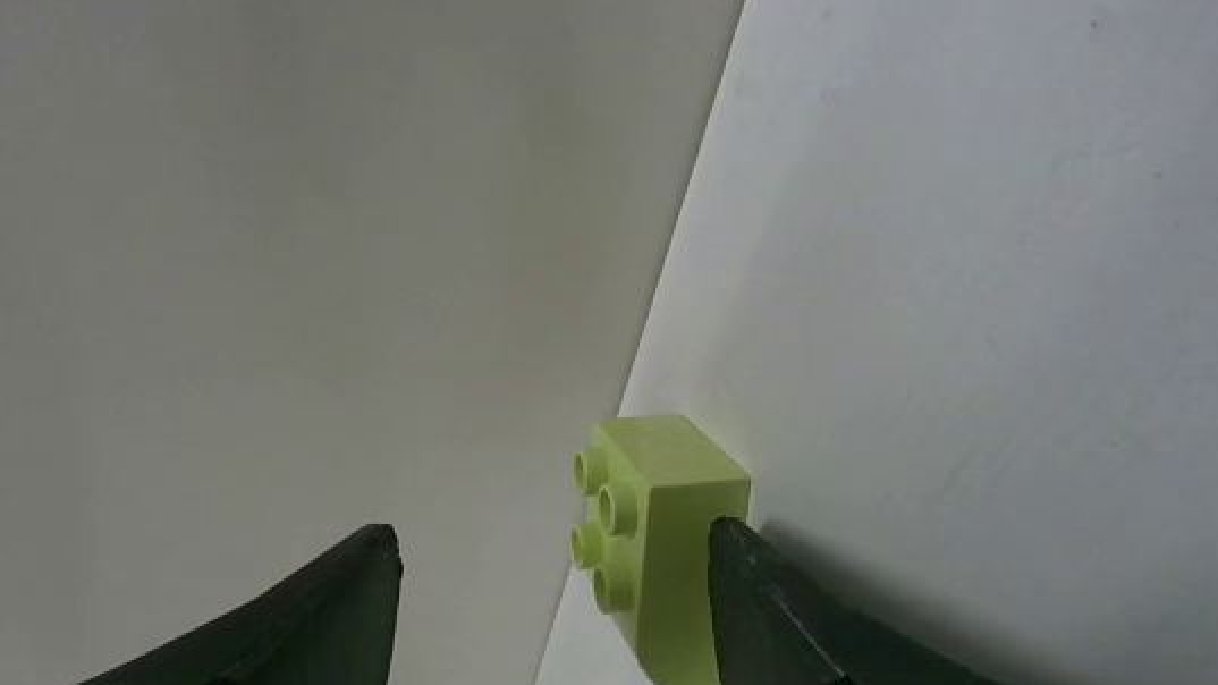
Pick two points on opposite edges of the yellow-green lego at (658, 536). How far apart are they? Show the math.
Actual size ≈ 5.0 cm
Edges: (651, 681), (665, 416)
Size in the image = sqrt((665 - 651)^2 + (681 - 416)^2) = 265 px
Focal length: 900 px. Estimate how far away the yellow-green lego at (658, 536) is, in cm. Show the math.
Distance = focal length * actual size / size in the image = 900 * 5.0 / 265 = 17.0 cm
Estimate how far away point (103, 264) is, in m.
0.155
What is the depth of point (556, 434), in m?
0.223
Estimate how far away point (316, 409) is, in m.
0.196
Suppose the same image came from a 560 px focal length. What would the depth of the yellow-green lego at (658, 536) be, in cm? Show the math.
Distance = focal length * actual size / size in the image = 560 * 5.0 / 265 = 10.6 cm
